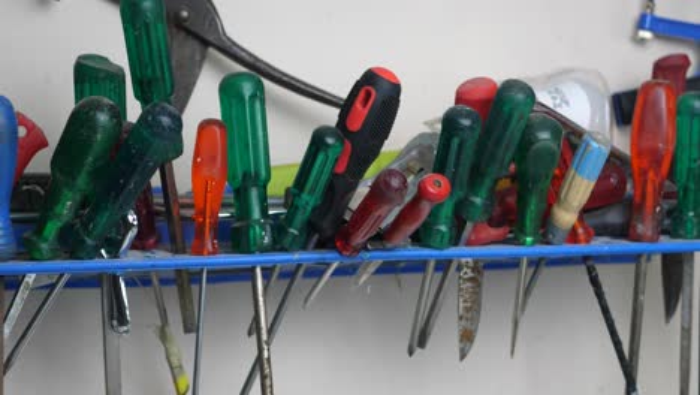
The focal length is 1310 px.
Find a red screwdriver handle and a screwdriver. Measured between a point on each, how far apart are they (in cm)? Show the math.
Red screwdriver handle: pixel (358, 144), depth ≈ 74.8 cm
Screwdriver: pixel (649, 184), depth ≈ 84.0 cm
Difference across the image ≈ 18.9 cm
Depth difference = 84.0 - 74.8 = 9.2 cm
Distance = sqrt(difference across the image^2 + depth difference^2) = sqrt(18.9^2 + 9.2^2) = 21.0 cm
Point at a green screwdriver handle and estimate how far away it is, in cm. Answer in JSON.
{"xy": [247, 159], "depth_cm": 75.3}
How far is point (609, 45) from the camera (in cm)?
111.9
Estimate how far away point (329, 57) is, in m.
1.01
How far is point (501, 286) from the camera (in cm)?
107.7
